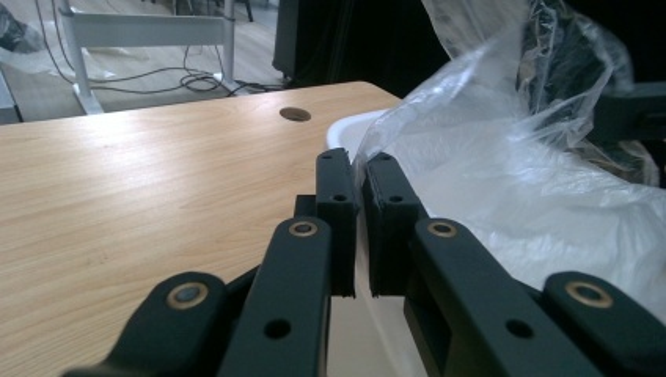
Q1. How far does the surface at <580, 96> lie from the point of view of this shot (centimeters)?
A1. The depth is 17.1 cm.

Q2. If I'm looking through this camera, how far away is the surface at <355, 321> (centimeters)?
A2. 25.6 cm from the camera.

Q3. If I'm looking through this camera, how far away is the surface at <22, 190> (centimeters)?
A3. 29.6 cm or so.

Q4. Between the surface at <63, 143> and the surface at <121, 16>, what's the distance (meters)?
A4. Around 1.504 m, point to point.

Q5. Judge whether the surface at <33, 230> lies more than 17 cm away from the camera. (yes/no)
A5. yes

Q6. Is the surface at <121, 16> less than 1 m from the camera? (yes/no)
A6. no

